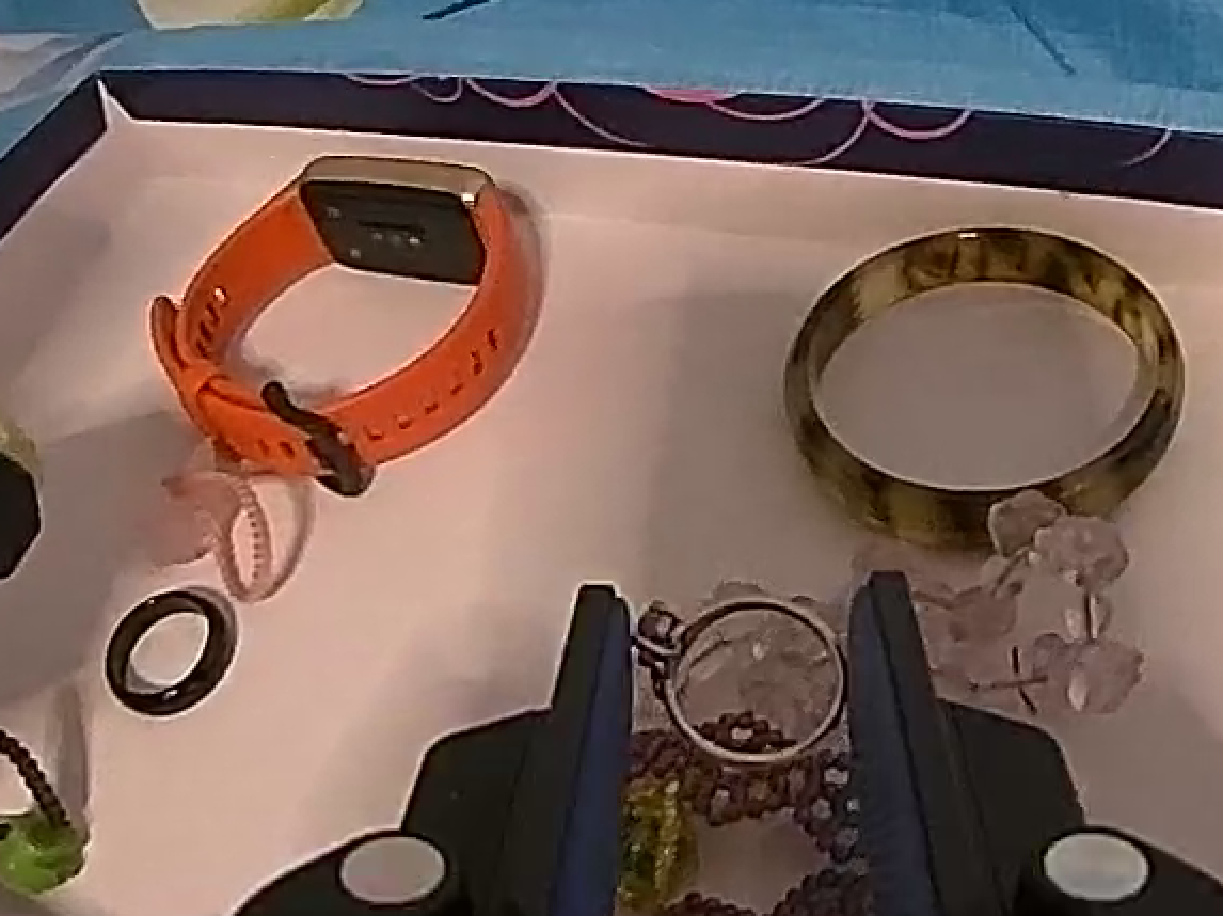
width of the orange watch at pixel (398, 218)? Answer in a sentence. The breadth of the orange watch at pixel (398, 218) is about 6.6 centimeters.
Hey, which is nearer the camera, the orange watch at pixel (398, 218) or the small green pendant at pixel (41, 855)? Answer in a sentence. Weighing the orange watch at pixel (398, 218) against the small green pendant at pixel (41, 855) for camera distance, the nearer is the small green pendant.
